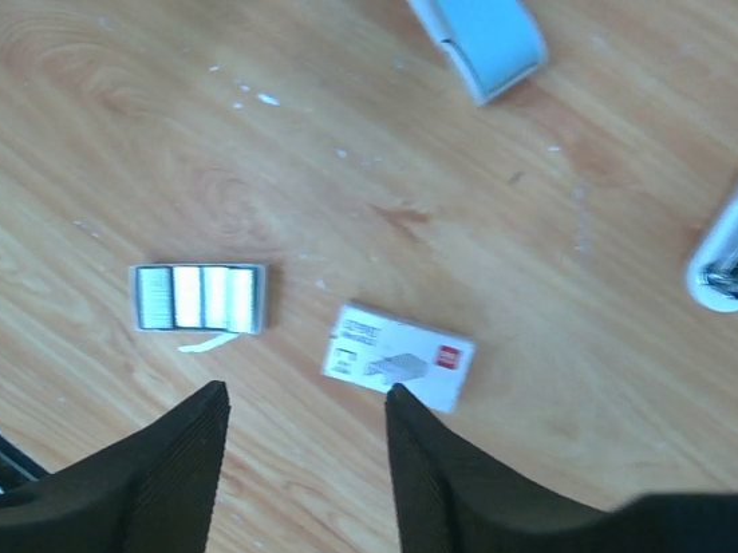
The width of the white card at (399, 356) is 29 millimetres.
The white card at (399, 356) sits 230 millimetres from the camera.
